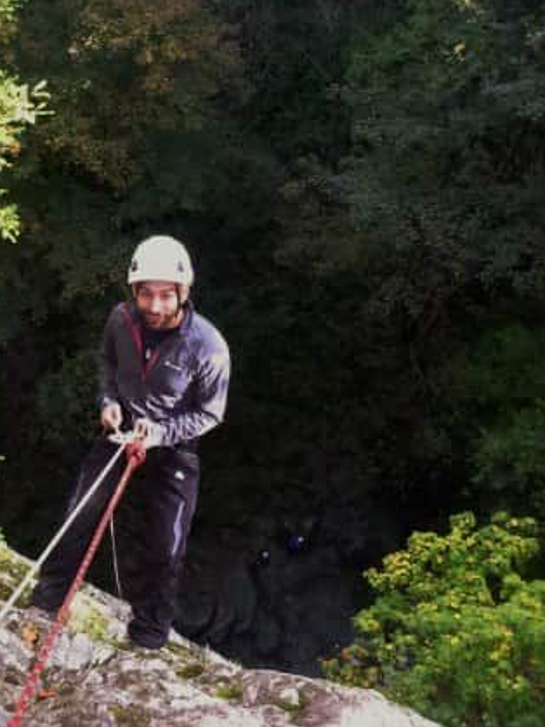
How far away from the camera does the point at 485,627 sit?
6.19m

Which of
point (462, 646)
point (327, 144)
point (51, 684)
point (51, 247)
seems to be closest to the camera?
point (51, 684)

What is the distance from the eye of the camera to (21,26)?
11.5 meters

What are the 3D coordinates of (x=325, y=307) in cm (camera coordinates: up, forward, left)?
(99, 1439, -92)

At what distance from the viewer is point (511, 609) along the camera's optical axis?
20.4ft

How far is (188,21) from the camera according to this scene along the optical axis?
12.2 m

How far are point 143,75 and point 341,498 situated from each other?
25.1 ft

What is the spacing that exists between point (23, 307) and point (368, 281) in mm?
5676

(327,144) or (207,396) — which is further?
(327,144)

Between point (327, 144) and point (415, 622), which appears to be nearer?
point (415, 622)

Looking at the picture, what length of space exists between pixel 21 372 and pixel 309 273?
5.58 m

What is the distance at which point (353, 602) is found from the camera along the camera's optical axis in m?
13.3

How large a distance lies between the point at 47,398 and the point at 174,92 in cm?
532

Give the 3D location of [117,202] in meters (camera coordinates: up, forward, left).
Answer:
(2.70, 13.27, 2.60)

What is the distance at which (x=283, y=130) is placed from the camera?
16.1 meters

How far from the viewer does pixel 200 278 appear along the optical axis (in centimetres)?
1402

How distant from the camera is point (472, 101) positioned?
36.4 feet

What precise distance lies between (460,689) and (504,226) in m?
6.54

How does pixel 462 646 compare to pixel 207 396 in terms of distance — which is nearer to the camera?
pixel 207 396

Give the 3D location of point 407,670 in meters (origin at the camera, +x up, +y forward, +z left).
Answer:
(-2.64, 7.05, -1.14)

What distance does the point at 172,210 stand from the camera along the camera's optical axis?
13693mm

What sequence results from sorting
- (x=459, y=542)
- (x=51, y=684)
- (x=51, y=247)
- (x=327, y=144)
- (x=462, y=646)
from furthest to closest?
(x=327, y=144) → (x=51, y=247) → (x=459, y=542) → (x=462, y=646) → (x=51, y=684)

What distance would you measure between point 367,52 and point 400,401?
20.3 feet
